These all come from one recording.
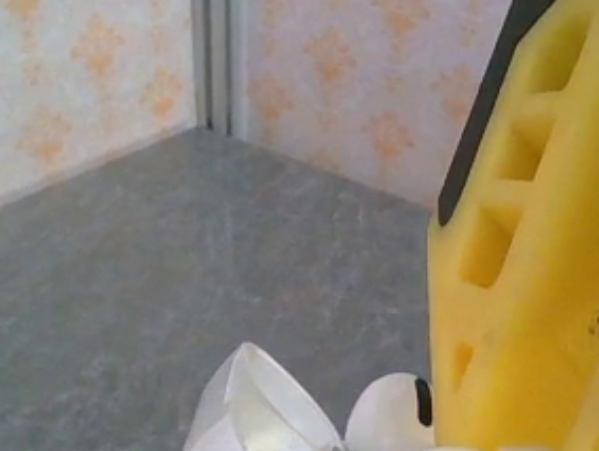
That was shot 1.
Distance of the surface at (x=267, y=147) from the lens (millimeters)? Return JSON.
{"estimate_mm": 929}

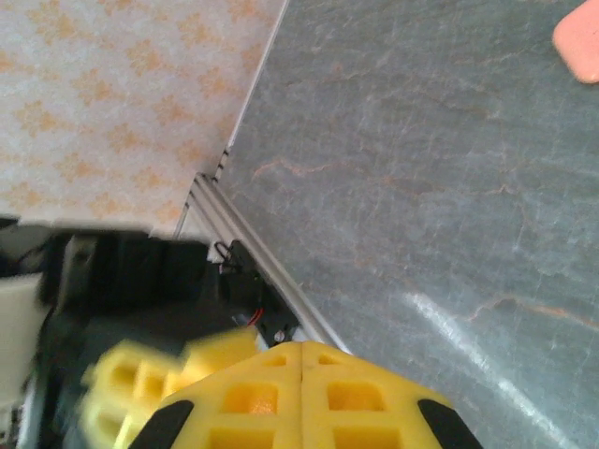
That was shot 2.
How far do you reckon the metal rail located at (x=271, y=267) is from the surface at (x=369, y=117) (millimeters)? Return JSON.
{"estimate_mm": 254}

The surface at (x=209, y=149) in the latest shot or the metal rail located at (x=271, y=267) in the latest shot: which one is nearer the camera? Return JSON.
{"estimate": "metal rail located at (x=271, y=267) in the latest shot"}

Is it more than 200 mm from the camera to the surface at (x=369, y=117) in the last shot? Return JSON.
{"estimate": true}

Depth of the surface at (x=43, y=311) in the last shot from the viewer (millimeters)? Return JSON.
{"estimate_mm": 149}

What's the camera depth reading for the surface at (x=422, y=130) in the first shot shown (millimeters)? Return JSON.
{"estimate_mm": 807}

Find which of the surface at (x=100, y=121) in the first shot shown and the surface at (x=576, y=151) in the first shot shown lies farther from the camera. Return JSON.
{"estimate": "surface at (x=100, y=121) in the first shot shown"}

